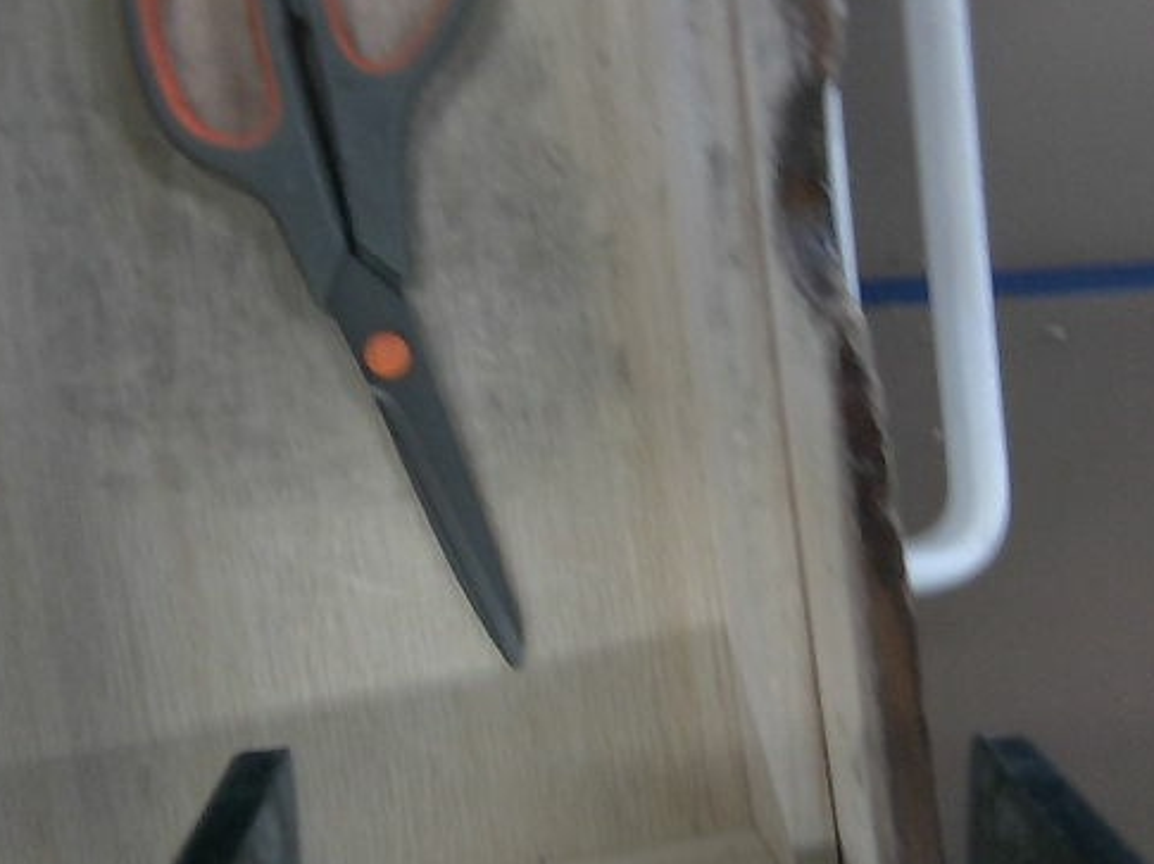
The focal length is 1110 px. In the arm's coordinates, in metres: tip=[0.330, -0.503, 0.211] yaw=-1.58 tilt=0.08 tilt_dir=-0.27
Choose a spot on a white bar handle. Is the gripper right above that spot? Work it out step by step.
White bar handle: pixel (943, 77)
Spot straight below the gripper: (589, 605)
Offset right in the picture ≈ 0.070 m
Offset up in the picture ≈ 0.113 m
Picture right, in the arm's axes = (cos(yaw), sin(yaw)) = (cos(-1.58), sin(-1.58)) = (-0.009, -1.000)
Picture up, in the arm's axes = (-sin(yaw), cos(yaw)) = (1.000, -0.009)
Move = offset right × picture right + offset up × picture up = 0.070 × (-0.009, -1.000) + 0.113 × (1.000, -0.009) = (0.112, -0.071) m
Goal = tip + move = (0.330, -0.503) + (0.112, -0.071) = (0.442, -0.574) m
Distance to move = √(0.112² + (-0.071)²) = 0.133 m
Lined up (within 0.02 m)? 0.133 ≥ 0.02, so no
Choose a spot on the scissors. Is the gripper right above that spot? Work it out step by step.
Scissors: pixel (312, 141)
Spot straight below the gripper: (589, 605)
Offset right in the picture ≈ -0.058 m
Offset up in the picture ≈ 0.106 m
Picture right, in the arm's axes = (cos(yaw), sin(yaw)) = (cos(-1.58), sin(-1.58)) = (-0.009, -1.000)
Picture up, in the arm's axes = (-sin(yaw), cos(yaw)) = (1.000, -0.009)
Move = offset right × picture right + offset up × picture up = -0.058 × (-0.009, -1.000) + 0.106 × (1.000, -0.009) = (0.107, 0.057) m
Goal = tip + move = (0.330, -0.503) + (0.107, 0.057) = (0.437, -0.446) m
Distance to move = √(0.107² + 0.057²) = 0.121 m
Lined up (within 0.02 m)? 0.121 ≥ 0.02, so no
